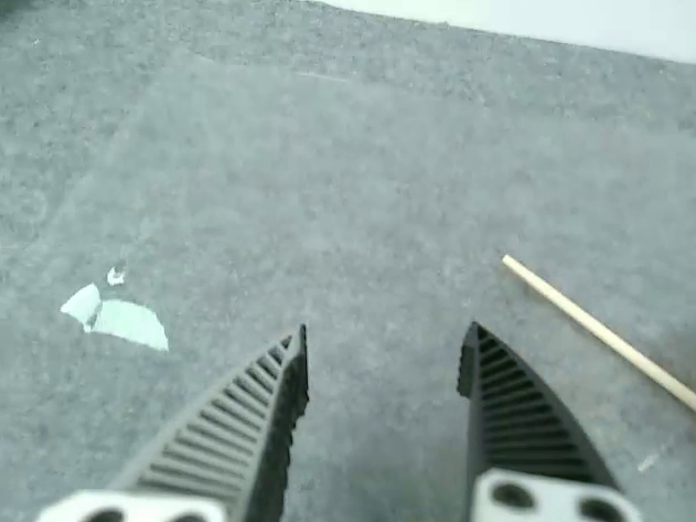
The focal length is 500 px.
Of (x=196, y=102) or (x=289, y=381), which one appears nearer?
(x=289, y=381)

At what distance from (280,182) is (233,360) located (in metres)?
0.111

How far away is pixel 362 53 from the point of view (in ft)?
1.228

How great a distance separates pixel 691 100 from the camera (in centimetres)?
37.3

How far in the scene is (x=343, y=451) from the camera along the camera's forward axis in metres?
0.194

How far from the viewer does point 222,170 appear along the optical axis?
28.3 centimetres

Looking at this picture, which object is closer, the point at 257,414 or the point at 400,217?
the point at 257,414

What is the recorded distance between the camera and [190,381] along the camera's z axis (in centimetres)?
20.6

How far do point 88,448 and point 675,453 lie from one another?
233 mm

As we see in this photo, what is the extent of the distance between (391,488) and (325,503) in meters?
0.025

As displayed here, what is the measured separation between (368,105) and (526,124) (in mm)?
107

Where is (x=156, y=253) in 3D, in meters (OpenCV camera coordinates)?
(-0.094, -0.004, 0.244)

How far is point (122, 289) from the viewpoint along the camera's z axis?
0.230 m

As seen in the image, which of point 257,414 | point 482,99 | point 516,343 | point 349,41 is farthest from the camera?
point 349,41

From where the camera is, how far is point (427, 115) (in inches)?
13.05

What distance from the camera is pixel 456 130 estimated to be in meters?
0.324

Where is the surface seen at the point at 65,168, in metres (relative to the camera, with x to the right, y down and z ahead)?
(-0.155, -0.051, 0.274)

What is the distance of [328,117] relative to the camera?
32.2cm

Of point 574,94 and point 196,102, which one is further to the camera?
point 574,94

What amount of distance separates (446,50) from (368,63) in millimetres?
68

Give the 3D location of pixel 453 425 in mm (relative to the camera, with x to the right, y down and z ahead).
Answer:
(43, 67, 204)

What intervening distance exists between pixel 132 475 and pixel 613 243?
269 millimetres

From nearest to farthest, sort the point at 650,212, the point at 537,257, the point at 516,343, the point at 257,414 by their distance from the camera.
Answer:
the point at 257,414 < the point at 516,343 < the point at 537,257 < the point at 650,212
